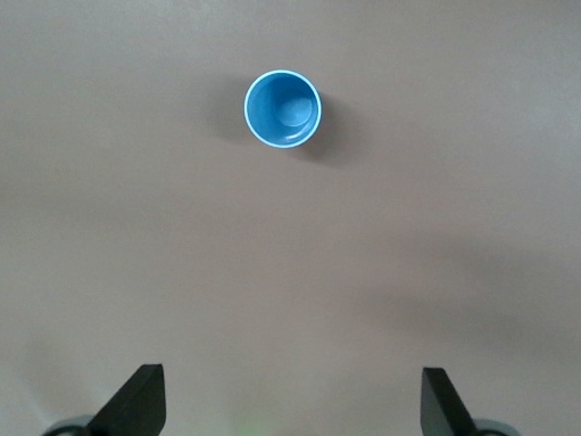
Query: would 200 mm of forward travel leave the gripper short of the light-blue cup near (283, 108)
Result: yes
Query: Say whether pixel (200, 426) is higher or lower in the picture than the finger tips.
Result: In the picture, pixel (200, 426) appears lower than the finger tips.
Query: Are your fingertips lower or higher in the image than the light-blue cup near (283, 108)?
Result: In the image, the fingertips appear lower than the light-blue cup near (283, 108).
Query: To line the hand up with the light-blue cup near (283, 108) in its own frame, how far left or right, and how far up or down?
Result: You'd move 3.8 cm left and 14.8 cm up.
